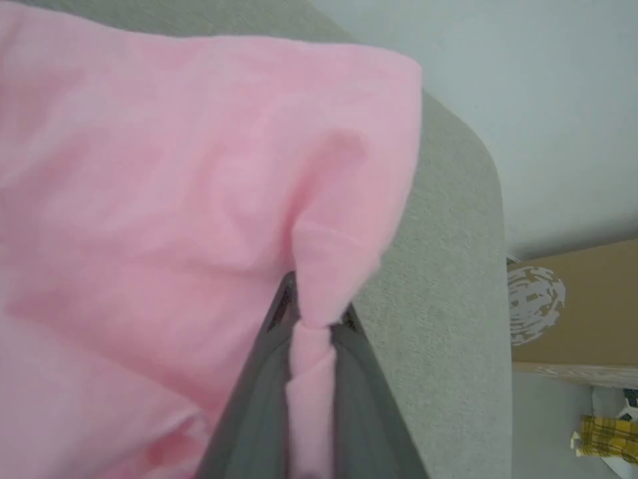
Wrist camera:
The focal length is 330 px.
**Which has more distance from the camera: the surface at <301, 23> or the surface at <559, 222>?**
the surface at <559, 222>

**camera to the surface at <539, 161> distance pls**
59.0 centimeters

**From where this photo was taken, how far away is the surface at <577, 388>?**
100.2 centimeters

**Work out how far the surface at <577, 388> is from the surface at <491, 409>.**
106.4 centimeters

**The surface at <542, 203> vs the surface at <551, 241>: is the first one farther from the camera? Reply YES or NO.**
NO

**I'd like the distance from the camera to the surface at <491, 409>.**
24.7 centimeters

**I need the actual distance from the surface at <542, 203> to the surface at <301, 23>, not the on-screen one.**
65.7 centimeters

